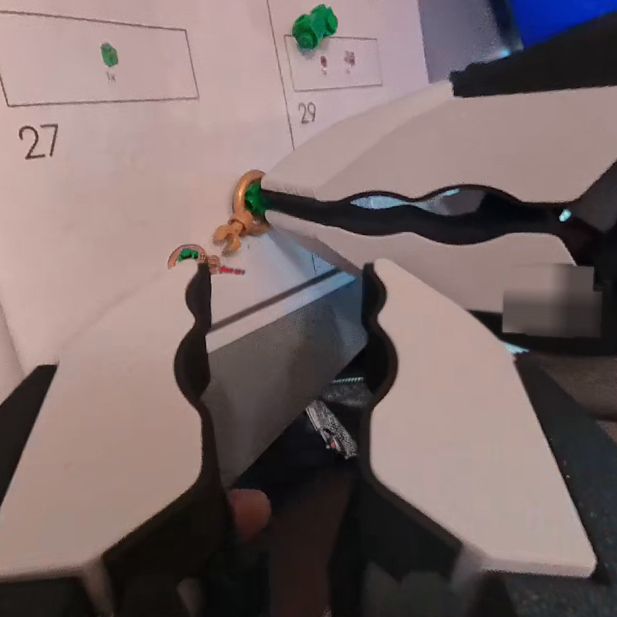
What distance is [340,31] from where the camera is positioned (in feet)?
0.624

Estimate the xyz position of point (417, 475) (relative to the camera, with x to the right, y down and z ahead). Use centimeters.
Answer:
(1.5, 2.3, 7.4)

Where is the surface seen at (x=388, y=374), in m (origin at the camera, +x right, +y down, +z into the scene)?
(0.014, 0.012, 0.095)

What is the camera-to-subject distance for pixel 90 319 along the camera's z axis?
123 mm

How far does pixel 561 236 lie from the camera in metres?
0.143

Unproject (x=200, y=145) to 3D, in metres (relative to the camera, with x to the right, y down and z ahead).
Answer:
(-0.030, -0.045, 0.145)

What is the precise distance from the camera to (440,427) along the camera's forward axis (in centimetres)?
8.1

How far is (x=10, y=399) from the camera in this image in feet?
0.277

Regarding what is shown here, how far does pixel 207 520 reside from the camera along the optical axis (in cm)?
7.3

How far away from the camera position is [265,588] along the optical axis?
6.77 inches

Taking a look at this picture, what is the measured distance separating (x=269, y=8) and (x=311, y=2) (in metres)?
0.022

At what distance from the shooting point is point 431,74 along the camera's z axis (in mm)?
242

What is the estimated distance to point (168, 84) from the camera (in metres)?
0.136
